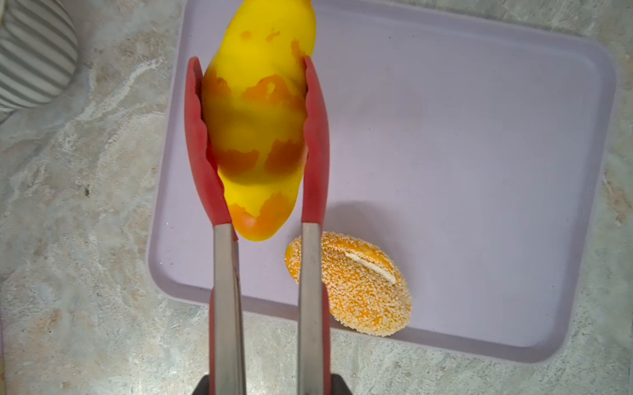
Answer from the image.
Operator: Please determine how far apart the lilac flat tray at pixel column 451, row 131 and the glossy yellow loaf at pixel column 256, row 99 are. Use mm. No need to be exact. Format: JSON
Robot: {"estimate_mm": 222}
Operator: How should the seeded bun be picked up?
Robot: Grip it gently across its narrower sides so it isn't squashed.
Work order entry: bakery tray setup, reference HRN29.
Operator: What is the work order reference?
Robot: HRN29
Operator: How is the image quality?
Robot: The scene is evenly lit and clear enough to make out, though a bit soft.
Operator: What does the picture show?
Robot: Red-tipped tongs hold a yellow and orange bread-like item above a pale purple tray with a seeded bun on it.
